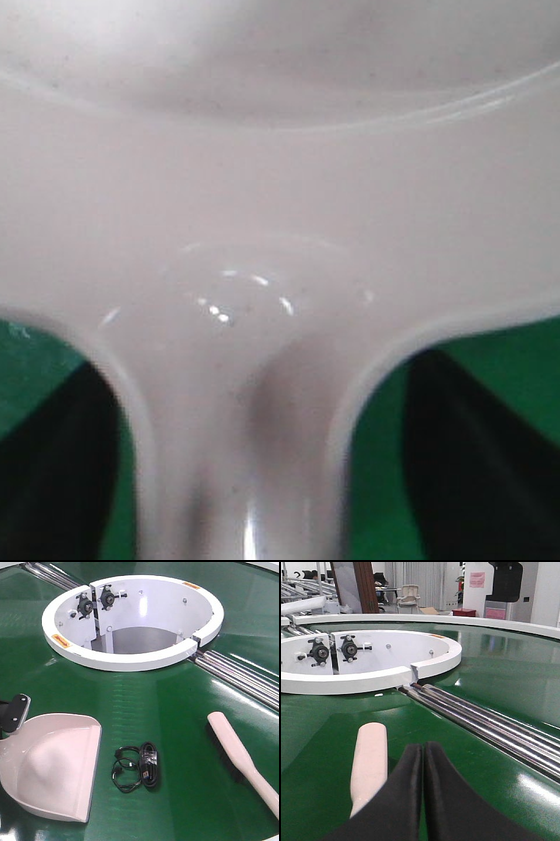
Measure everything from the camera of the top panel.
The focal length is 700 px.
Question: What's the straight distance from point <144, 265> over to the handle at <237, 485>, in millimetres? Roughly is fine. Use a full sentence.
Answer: The 3D distance between point <144, 265> and the handle at <237, 485> comes to 36 millimeters.

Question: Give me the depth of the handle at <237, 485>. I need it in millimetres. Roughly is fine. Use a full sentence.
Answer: From where the picture was taken, the handle at <237, 485> is about 97 millimeters away.

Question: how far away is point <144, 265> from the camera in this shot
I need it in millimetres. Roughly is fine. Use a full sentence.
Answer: The depth at point <144, 265> is 109 millimeters.

